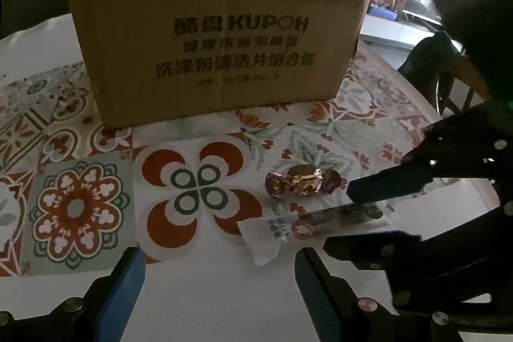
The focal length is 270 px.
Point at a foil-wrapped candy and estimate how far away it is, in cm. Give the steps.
Location: (302, 179)
Edge pixels: (301, 164), (305, 195)
Size in pixels = sqrt((305 - 301)**2 + (195 - 164)**2) = 31 px
Actual size ~ 2.2 cm
Distance = focal length * actual size / size in pixels = 270 * 2.2 / 31 = 19.2 cm
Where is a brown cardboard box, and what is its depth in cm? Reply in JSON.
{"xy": [187, 25], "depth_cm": 16.0}
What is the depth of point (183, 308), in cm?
13.9
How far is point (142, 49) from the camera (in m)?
0.17
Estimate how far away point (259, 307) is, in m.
0.14
